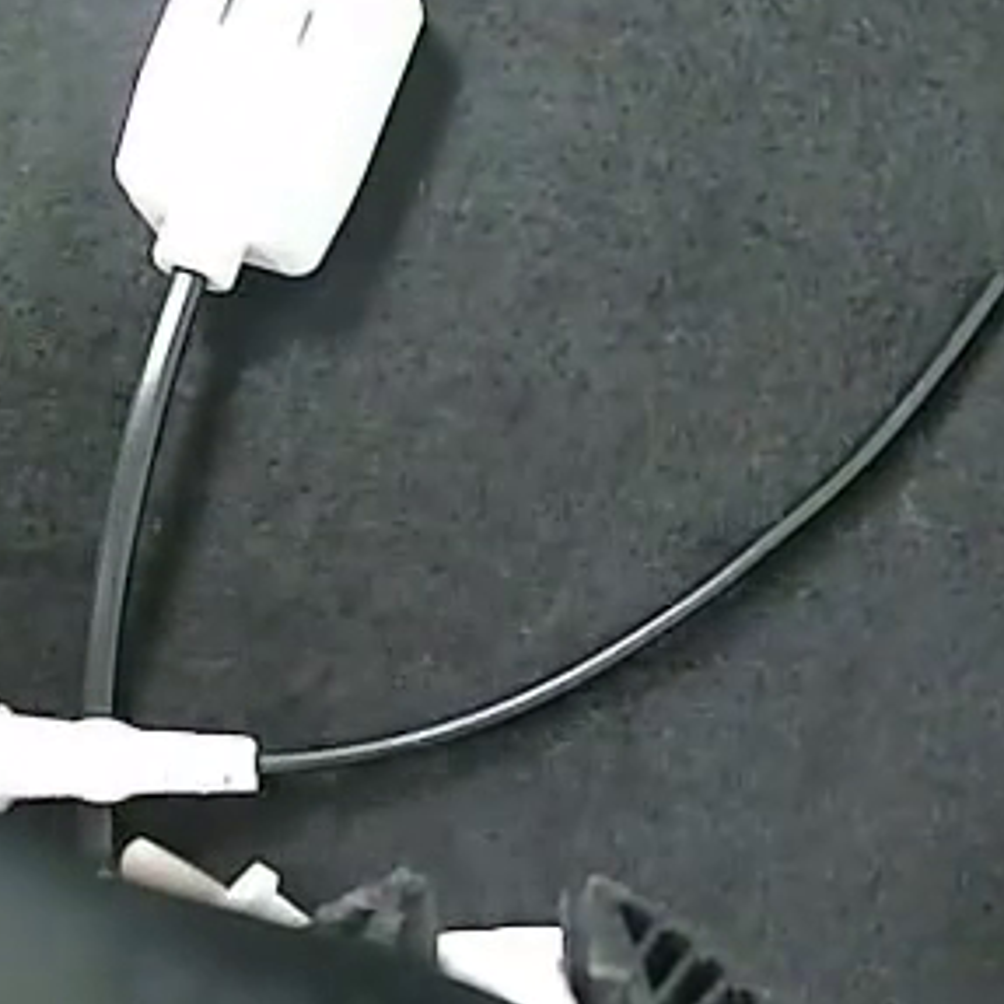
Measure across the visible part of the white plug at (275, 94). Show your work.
Actual size ≈ 3.4 cm
Edges: (151, 44), (378, 135)
Size in pixels = sqrt((378 - 151)^2 + (135 - 44)^2) = 245 px
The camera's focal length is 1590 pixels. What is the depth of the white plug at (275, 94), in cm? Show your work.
Distance = focal length * actual size / size in pixels = 1590 * 3.4 / 245 = 22.1 cm
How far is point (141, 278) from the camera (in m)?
0.24
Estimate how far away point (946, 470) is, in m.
0.22
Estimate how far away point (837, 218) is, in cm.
23.3
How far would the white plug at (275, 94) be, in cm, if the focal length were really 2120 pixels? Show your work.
Distance = focal length * actual size / size in pixels = 2120 * 3.4 / 245 = 29.4 cm
